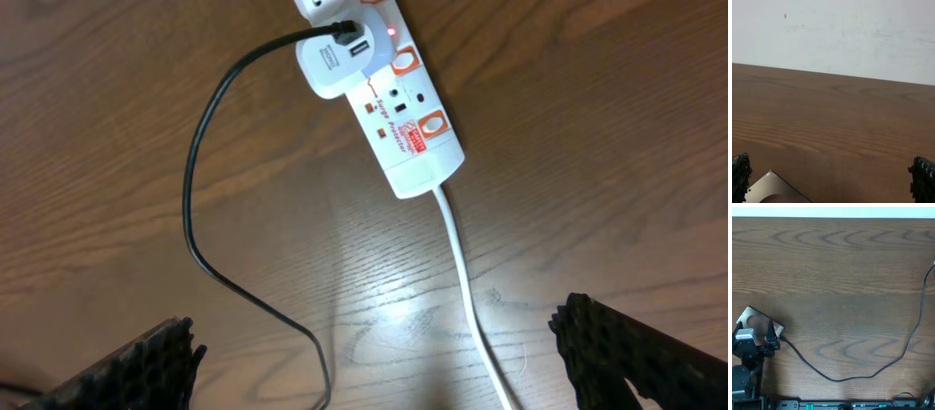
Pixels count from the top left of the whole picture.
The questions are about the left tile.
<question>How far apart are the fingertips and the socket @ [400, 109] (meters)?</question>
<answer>0.229 meters.</answer>
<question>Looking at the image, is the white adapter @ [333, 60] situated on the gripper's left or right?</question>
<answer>Left.</answer>
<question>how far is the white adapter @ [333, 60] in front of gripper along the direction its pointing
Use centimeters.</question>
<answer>20.6 centimeters.</answer>
